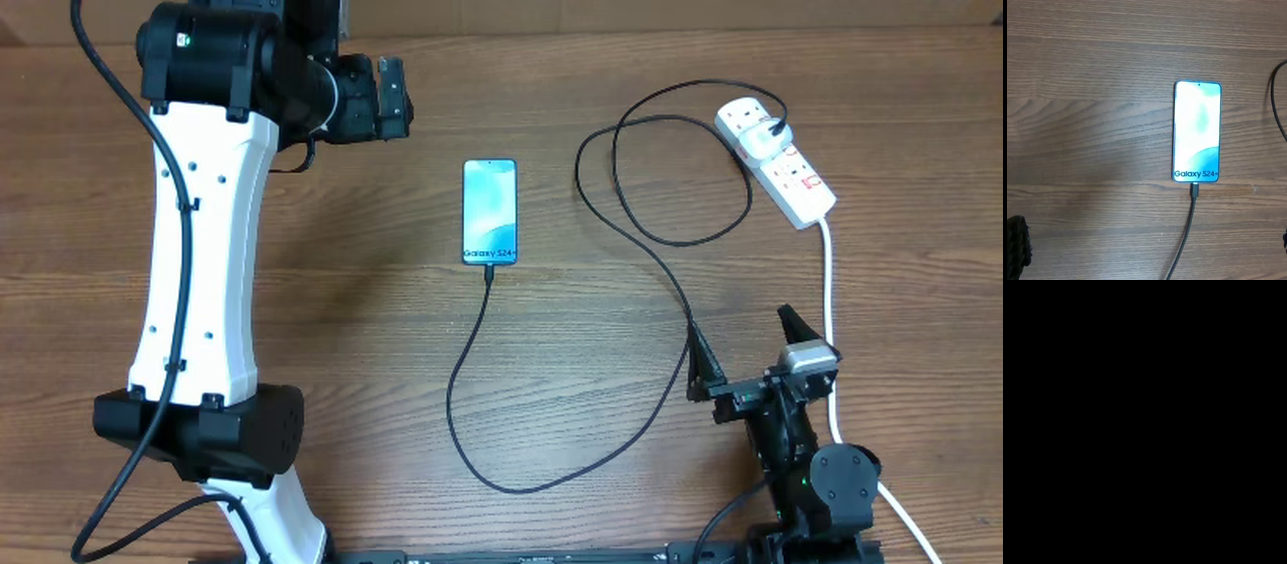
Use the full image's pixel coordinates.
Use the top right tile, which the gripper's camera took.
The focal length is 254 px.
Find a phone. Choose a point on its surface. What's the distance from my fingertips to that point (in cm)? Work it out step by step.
Where the fingertips would meet: at (1148, 229), depth ≈ 9.5 cm
Phone: at (1197, 132), depth ≈ 39.5 cm
Forward = object depth - fingertip depth = 39.5 - 9.5 = 30.0 cm
Right of the fingertips ≈ 7.3 cm
Down from the fingertips ≈ -4.6 cm
Straight-line distance = √(forward² + right² + down²) = √(30.0² + 7.3² + (-4.6)²) = 31.2 cm
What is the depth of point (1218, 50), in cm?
40.8
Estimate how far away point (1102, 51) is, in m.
0.377
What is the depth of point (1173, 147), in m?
0.396
